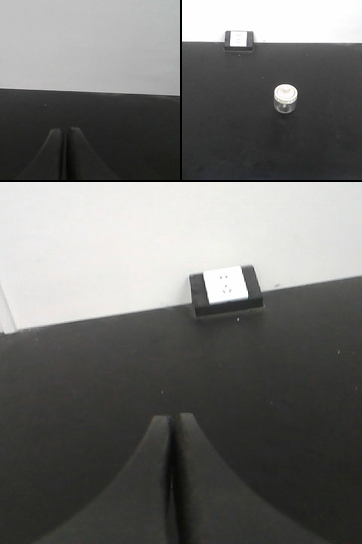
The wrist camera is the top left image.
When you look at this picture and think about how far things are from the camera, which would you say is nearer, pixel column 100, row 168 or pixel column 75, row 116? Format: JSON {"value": "pixel column 100, row 168"}
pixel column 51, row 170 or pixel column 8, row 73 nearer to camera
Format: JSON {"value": "pixel column 51, row 170"}
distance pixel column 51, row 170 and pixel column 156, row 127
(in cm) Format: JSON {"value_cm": 64.1}
